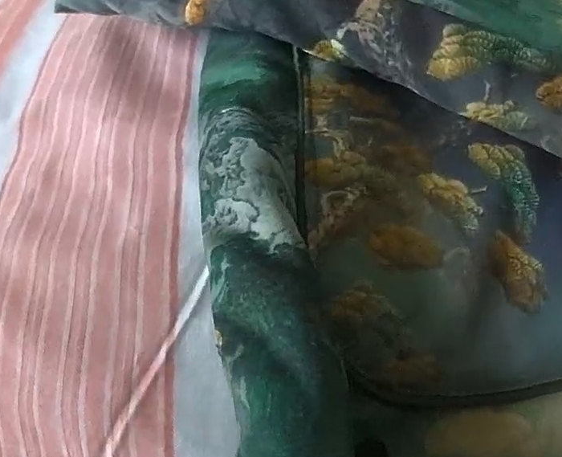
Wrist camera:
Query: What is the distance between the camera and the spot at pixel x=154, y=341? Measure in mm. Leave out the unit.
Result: 148
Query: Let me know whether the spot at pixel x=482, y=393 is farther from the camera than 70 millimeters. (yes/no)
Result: yes
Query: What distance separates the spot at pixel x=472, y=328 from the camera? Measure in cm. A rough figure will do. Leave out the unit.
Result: 12
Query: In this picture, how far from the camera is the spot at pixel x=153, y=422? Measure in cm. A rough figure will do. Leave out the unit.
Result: 13
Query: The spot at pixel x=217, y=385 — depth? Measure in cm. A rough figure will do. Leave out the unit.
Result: 14
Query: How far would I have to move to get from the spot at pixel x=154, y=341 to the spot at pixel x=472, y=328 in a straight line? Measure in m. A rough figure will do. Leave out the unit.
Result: 0.09
